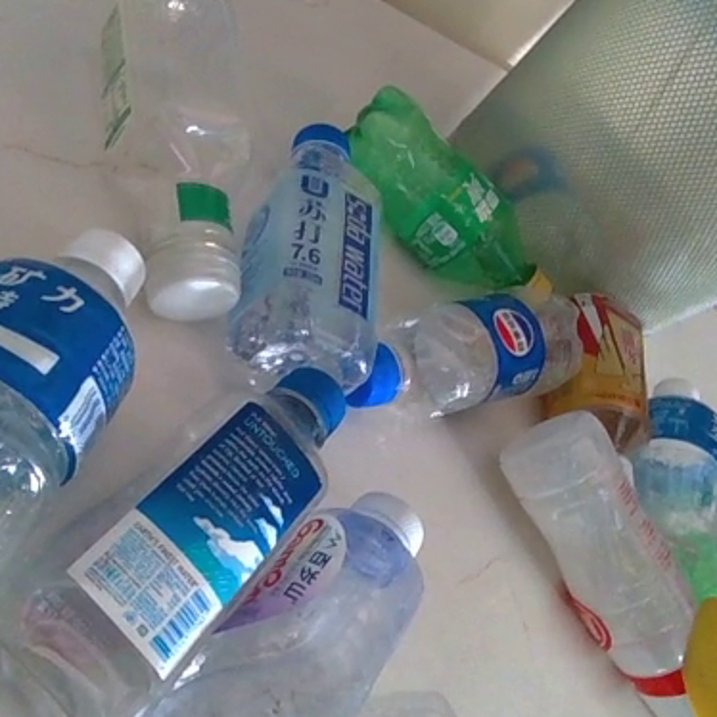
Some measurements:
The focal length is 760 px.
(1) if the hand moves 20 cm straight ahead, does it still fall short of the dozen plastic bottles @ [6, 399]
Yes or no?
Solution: No.
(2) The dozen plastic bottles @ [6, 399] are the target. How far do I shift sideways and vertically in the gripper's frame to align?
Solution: 8.4 cm left, 2.7 cm down.
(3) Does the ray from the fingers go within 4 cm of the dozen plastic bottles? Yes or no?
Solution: No.
